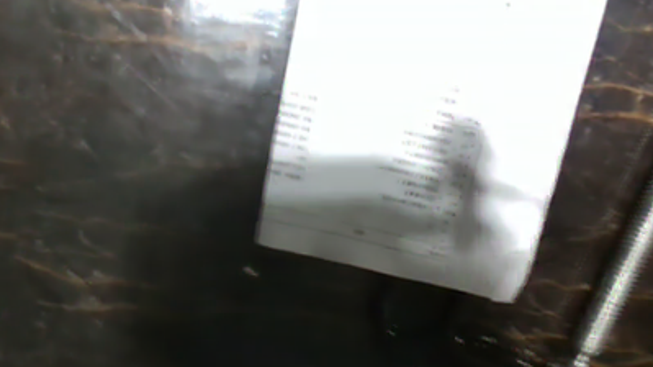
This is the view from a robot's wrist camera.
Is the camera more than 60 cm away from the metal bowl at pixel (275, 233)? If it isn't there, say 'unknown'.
unknown
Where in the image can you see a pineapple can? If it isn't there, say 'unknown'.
unknown
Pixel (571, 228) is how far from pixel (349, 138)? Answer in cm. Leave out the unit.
14.1
